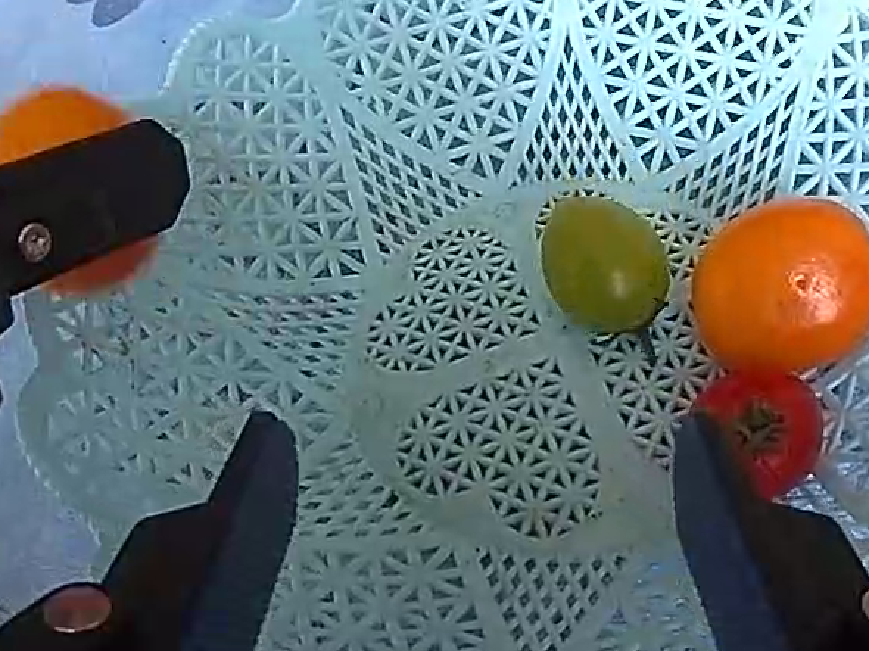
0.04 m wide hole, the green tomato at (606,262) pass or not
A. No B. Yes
B. Yes
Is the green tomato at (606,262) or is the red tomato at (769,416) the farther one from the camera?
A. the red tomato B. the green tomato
B. the green tomato
